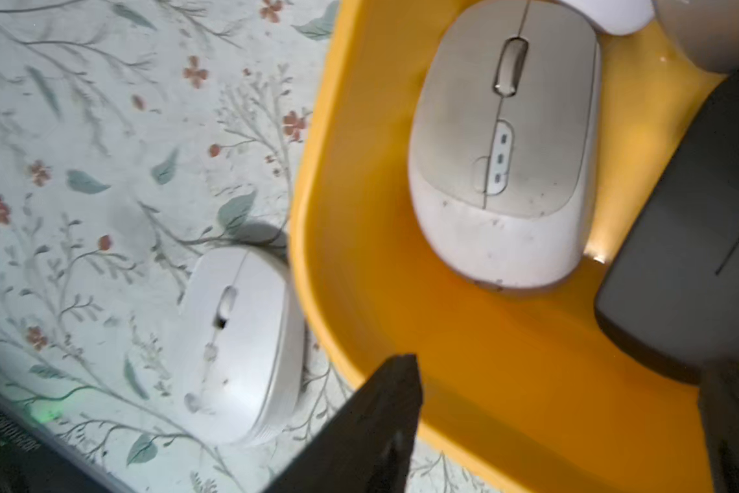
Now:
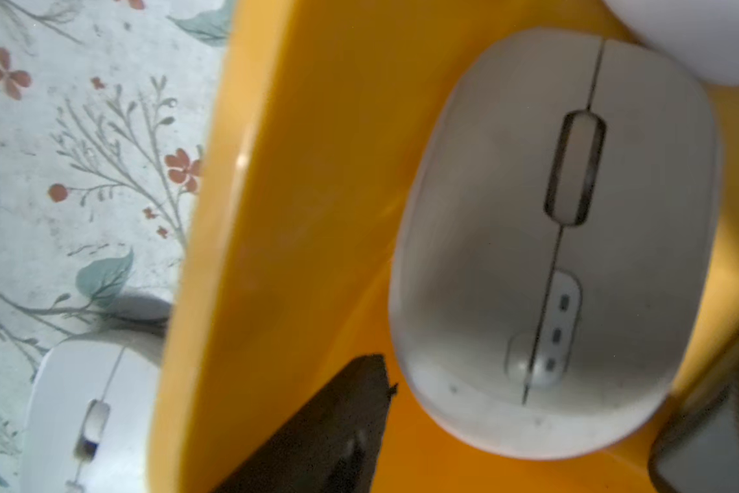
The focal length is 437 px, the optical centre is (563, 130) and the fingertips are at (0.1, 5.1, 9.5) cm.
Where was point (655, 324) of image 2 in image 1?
[562, 155]
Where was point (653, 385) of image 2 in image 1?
[565, 200]
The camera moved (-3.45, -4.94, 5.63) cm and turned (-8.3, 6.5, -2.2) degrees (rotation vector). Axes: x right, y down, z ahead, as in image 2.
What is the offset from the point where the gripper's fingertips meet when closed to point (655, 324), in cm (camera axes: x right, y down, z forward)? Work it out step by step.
Match in image 1: (562, 155)
Lens distortion: small
Without the rotation = (562, 155) rotated by (8.3, -6.5, 2.2) degrees = (512, 90)
Shift in y = 90 − 324 = -234 px
Pixels from centre = 90 − 130 = -40 px
Depth = (focal length × move down − pixels from centre × move ahead) / shift = (437 × (-4.94) − (-40) × 5.63) / (-234) = (-2158.78 − (-225.2)) / (-234) = -1933.58 / (-234) = 8.3 cm
Right of the camera ≈ 1.8 cm
Down from the camera ≈ 3.4 cm
Offset = (right, down, depth) − fingertips = (1.8, 3.4, 8.3) − (0.1, 5.1, 9.5) = (1.7, -1.7, -1.2) cm
If I closed now, would that point be between the fingertips? no
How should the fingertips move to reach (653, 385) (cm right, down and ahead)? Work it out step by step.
Match in image 1: (565, 200)
Lens distortion: small
Without the rotation = (565, 200) rotated by (8.3, -6.5, 2.2) degrees = (514, 135)
Shift in y = 135 − 385 = -250 px
Pixels from centre = 135 − 130 = 5 px
Depth = (focal length × move down − pixels from centre × move ahead) / shift = (437 × (-4.94) − 5 × 5.63) / (-250) = (-2158.78 − 28.15) / (-250) = -2186.93 / (-250) = 8.7 cm
Right of the camera ≈ 1.8 cm
Down from the camera ≈ 4.8 cm
Offset = (right, down, depth) − fingertips = (1.8, 4.8, 8.7) − (0.1, 5.1, 9.5) = (1.7, -0.3, -0.8) cm
If I closed now, would that point be between the fingertips? yes
